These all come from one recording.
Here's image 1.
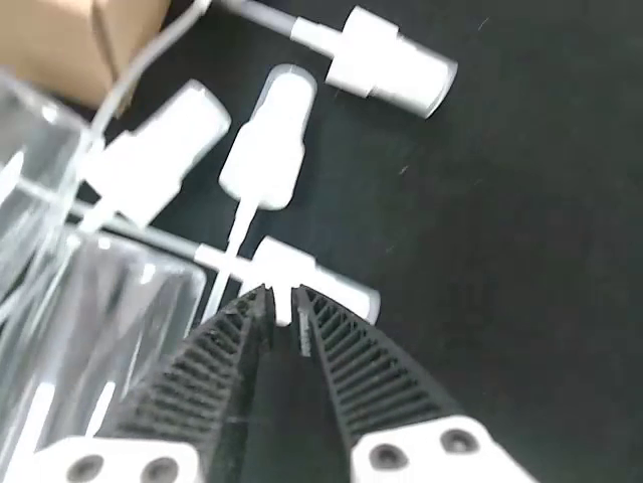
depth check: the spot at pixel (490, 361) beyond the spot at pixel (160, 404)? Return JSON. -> {"estimate": true}
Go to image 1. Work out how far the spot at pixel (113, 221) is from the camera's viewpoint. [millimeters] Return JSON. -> {"estimate_mm": 147}
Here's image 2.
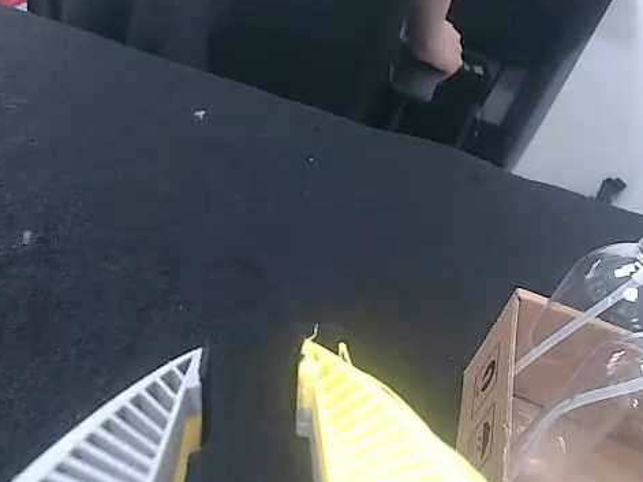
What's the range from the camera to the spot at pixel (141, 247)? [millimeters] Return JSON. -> {"estimate_mm": 288}
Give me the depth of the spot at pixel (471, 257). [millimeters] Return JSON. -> {"estimate_mm": 351}
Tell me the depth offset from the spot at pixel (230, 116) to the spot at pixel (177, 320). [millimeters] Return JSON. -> {"estimate_mm": -130}
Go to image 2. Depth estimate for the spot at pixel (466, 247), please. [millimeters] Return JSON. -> {"estimate_mm": 356}
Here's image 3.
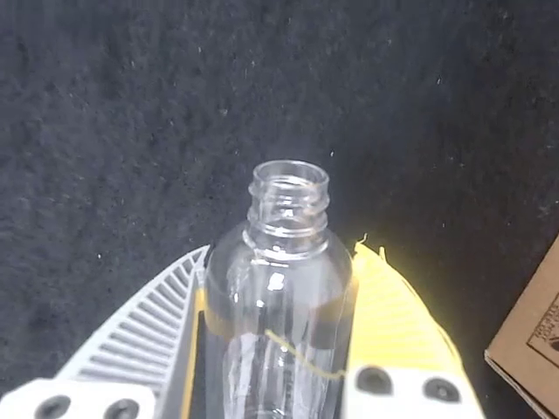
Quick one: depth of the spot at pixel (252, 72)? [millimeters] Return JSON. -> {"estimate_mm": 141}
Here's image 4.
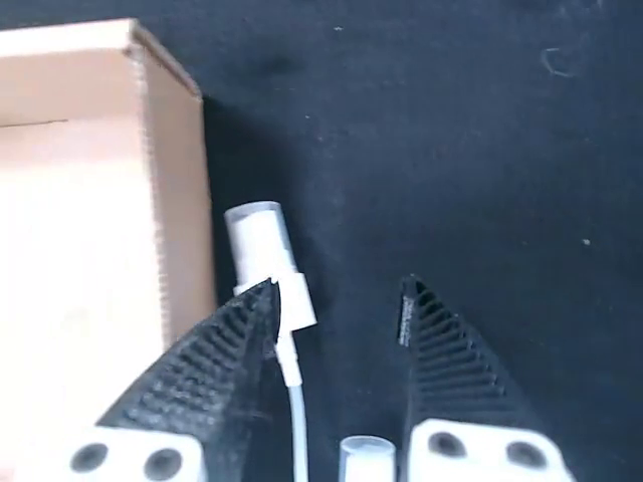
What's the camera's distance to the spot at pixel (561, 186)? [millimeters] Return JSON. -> {"estimate_mm": 152}
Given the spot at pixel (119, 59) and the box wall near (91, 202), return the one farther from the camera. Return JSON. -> {"estimate": "box wall near (91, 202)"}
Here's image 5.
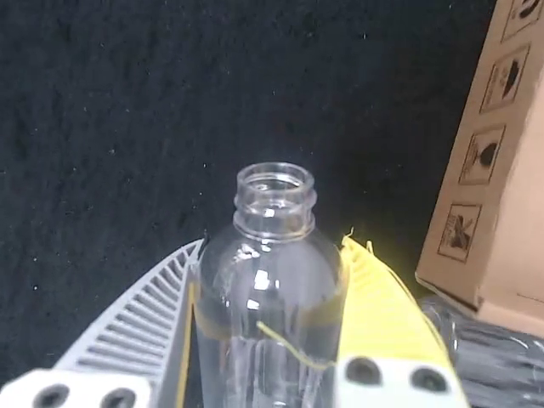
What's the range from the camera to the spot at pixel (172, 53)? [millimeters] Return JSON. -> {"estimate_mm": 180}
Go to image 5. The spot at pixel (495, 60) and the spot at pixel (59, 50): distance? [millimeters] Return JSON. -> {"estimate_mm": 193}
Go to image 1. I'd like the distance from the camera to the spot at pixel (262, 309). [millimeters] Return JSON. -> {"estimate_mm": 121}
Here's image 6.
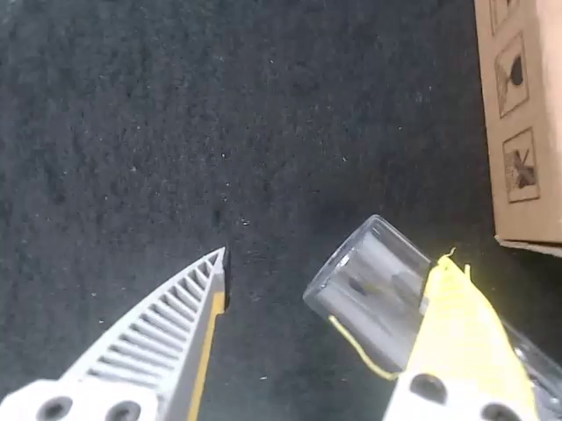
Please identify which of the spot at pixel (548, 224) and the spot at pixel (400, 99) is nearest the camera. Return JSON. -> {"estimate": "spot at pixel (548, 224)"}
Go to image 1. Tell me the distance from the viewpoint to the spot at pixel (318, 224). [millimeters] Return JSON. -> {"estimate_mm": 162}
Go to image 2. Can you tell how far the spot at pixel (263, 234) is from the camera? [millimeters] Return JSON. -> {"estimate_mm": 320}
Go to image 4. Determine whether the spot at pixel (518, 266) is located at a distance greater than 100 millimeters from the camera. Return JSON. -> {"estimate": true}
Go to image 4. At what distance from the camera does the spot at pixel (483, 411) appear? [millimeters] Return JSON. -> {"estimate_mm": 84}
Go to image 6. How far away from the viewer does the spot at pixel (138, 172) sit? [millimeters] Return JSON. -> {"estimate_mm": 186}
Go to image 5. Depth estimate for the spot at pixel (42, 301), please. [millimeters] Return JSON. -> {"estimate_mm": 178}
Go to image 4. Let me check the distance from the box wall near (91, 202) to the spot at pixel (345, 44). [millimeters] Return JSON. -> {"estimate_mm": 105}
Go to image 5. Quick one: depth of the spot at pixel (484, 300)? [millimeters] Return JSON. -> {"estimate_mm": 128}
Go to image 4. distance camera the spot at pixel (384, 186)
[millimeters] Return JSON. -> {"estimate_mm": 156}
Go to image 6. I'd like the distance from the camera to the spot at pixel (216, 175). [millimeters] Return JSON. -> {"estimate_mm": 180}
